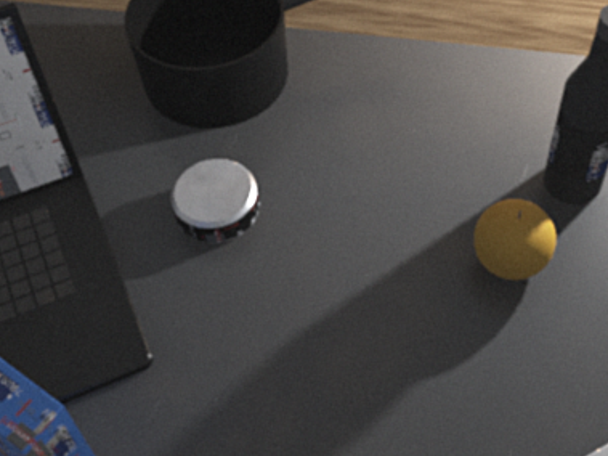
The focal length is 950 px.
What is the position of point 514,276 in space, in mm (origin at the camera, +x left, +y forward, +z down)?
(-195, 874, 45)

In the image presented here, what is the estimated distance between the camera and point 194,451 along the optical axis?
0.83m

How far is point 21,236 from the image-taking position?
953 mm

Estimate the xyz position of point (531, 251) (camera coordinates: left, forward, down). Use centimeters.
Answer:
(-20.7, 85.3, 2.1)

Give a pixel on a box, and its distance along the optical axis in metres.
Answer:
[28,432], 0.659 metres

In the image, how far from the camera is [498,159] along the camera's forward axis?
988 mm

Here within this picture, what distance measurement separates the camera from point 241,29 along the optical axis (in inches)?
43.84

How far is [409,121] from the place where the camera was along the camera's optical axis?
102.4 cm

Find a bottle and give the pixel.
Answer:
[591, 113]

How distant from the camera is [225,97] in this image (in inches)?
39.15

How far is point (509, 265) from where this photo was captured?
33.91 inches

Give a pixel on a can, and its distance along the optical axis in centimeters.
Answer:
(215,201), 93.5 centimeters

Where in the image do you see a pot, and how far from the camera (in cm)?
(225, 29), 111.5 cm

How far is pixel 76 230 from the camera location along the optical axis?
954 mm
